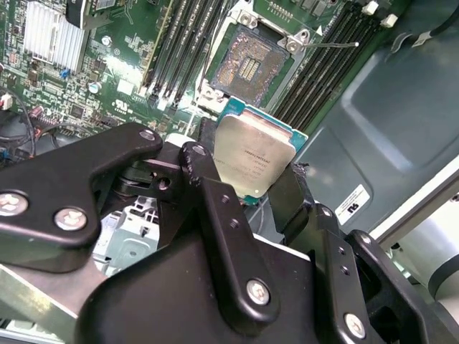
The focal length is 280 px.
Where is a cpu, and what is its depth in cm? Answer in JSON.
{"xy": [254, 161], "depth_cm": 14.8}
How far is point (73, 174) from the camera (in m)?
0.071
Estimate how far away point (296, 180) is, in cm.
13.9
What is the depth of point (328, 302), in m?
0.072
